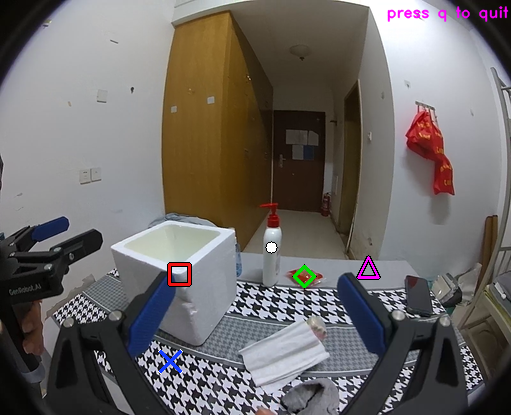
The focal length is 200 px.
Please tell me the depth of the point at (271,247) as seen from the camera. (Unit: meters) 0.425 metres
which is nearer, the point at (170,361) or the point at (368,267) The point at (170,361)
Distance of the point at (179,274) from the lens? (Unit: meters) 0.225 metres
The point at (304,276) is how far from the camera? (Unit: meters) 0.455 metres
